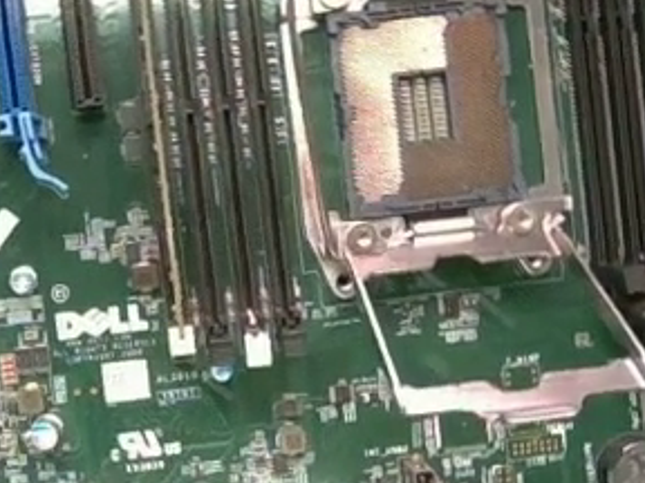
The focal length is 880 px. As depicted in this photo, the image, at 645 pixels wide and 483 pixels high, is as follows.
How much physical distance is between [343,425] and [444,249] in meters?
0.06

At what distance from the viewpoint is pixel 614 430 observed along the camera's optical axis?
0.28 metres

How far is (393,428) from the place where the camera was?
0.27 metres

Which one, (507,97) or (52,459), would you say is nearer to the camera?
(52,459)

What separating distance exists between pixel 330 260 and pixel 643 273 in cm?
8.5

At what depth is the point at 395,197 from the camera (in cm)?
26.2

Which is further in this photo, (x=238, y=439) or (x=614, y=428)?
(x=614, y=428)

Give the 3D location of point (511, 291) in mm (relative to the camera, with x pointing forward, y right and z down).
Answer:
(272, 54, 15)

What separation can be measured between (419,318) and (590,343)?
0.168 feet

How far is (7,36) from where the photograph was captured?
0.780ft

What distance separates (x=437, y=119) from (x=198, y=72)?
0.07m

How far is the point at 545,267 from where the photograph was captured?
0.892ft

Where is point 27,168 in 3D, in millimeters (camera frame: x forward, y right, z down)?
(246, -85, -21)

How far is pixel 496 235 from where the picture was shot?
263mm

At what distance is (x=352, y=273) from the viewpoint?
0.25 m

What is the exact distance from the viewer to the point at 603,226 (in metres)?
0.27

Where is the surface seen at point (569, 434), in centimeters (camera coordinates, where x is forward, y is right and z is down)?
(27.5, 7.2, 5.8)

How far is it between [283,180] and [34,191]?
72 mm

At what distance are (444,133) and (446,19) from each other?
0.03 meters

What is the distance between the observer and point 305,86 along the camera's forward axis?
25.9cm
